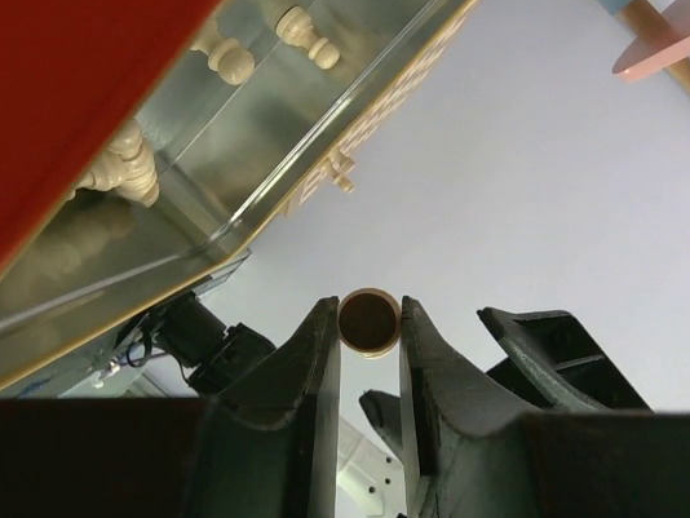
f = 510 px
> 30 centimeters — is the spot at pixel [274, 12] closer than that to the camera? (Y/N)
Y.
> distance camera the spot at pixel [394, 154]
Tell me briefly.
Roughly 84.0 centimeters from the viewpoint.
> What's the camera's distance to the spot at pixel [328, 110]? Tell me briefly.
It's about 22.9 centimeters away.
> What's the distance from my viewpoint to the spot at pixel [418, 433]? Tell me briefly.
Somewhere near 8.2 centimeters.
